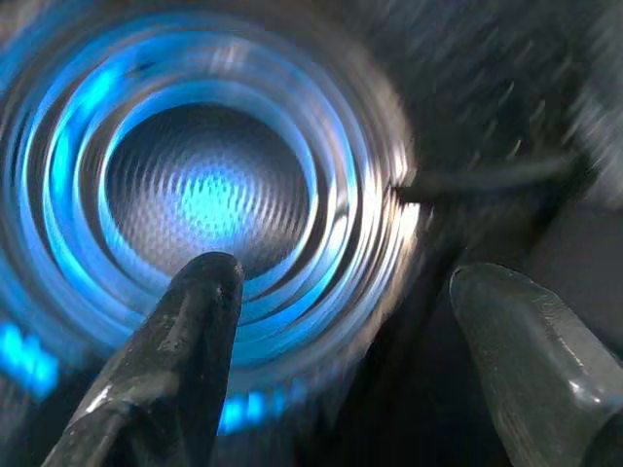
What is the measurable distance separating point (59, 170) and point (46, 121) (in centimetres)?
6.2

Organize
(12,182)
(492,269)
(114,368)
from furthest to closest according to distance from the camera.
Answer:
(12,182) → (492,269) → (114,368)

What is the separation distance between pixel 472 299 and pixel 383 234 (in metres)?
0.51

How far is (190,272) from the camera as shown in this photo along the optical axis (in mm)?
80

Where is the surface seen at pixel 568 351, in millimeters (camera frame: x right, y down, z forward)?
(39, 18, 62)

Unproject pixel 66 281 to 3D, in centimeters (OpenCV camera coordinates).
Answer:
(-31.4, 6.1, 49.9)

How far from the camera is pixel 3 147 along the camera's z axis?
18.39 inches

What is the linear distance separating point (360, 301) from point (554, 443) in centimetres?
52.4

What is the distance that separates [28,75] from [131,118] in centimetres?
11.9

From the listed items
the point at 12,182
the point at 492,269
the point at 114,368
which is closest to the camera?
the point at 114,368

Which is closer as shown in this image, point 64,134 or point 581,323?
point 581,323

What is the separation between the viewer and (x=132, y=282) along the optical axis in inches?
21.41

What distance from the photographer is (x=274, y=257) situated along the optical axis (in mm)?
601

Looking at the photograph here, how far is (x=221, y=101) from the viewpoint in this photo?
58.8cm

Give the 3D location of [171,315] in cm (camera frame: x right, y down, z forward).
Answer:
(-2.4, 1.4, 6.6)

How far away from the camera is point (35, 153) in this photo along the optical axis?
487 mm

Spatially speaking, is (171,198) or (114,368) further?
(171,198)

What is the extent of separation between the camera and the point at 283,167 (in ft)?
1.98

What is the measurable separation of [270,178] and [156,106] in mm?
188

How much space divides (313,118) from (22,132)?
379 millimetres

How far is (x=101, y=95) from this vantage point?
1.724ft

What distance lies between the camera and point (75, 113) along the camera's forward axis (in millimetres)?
510

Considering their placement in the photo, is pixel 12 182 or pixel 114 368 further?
pixel 12 182
